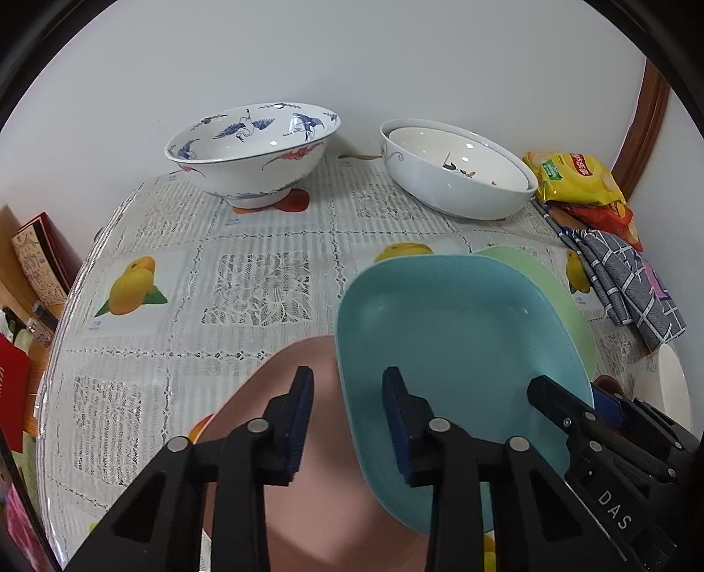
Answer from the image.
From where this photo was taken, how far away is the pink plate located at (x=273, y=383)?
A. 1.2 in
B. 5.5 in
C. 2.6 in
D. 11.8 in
B
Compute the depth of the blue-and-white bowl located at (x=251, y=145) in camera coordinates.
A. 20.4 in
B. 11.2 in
B
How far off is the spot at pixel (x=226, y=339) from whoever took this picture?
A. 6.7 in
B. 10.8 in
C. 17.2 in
A
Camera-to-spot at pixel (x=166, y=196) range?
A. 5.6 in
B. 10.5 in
B
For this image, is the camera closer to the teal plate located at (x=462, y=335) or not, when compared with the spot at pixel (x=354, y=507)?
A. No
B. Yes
A
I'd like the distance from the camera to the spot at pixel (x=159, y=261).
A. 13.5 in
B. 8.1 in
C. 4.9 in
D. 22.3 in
B
